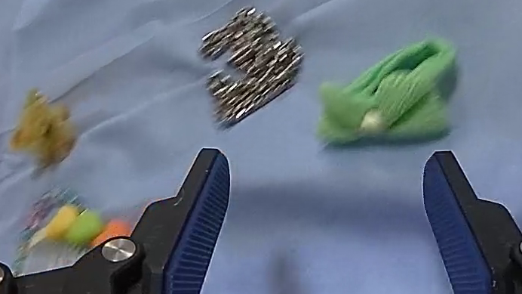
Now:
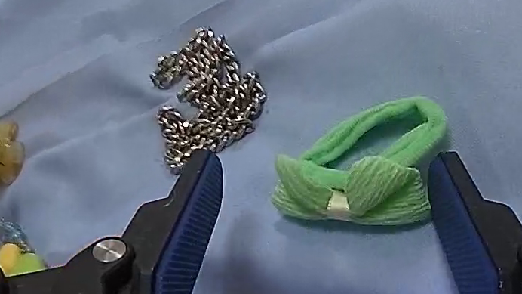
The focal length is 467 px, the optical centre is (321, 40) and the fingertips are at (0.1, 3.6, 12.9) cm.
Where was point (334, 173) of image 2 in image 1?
[367, 99]
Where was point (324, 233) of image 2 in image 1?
[359, 152]
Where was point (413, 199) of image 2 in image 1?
[434, 108]
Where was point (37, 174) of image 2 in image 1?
[90, 146]
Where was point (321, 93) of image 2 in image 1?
[353, 47]
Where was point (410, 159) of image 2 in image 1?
[429, 76]
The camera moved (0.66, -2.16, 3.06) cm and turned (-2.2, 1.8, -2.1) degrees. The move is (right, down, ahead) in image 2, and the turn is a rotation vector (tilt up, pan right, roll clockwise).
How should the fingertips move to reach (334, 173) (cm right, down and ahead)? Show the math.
In image 1: (367, 99)
Lens distortion: small
With the camera's turn undone = (367, 99) rotated by (2.2, -1.8, 2.1) degrees = (350, 82)
Shift in y = 82 - 173 = -91 px
Pixels from centre = 82 - 40 = 42 px
Depth = (focal length × move down - pixels from centre × move ahead) / shift = (467 × (-2.16) - 42 × 3.06) / (-91) = (-1008.72 - 128.52) / (-91) = -1137.24 / (-91) = 12.5 cm
Right of the camera = (x - centre x) × depth / focal length = (334 - 321) × 12.5 / 467 = 0.3 cm
Down from the camera = (y - centre y) × depth / focal length = (173 - 40) × 12.5 / 467 = 3.6 cm
From the fingertips = (right, down, depth) - fingertips = (0.3, 3.6, 12.5) - (0.1, 3.6, 12.9) = (0.2, 0.0, -0.4) cm
Between the fingers? yes
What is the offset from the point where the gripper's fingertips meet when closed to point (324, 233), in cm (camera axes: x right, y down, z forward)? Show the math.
In image 1: (359, 152)
Lens distortion: too large to triangulate
Depth ≈ 12.4 cm
Right of the camera ≈ 0.1 cm
Down from the camera ≈ 5.5 cm
From the fingertips = (right, down, depth) - fingertips = (0.1, 5.5, 12.4) - (0.1, 3.6, 12.9) = (0.0, 1.9, -0.5) cm
Between the fingers? maybe
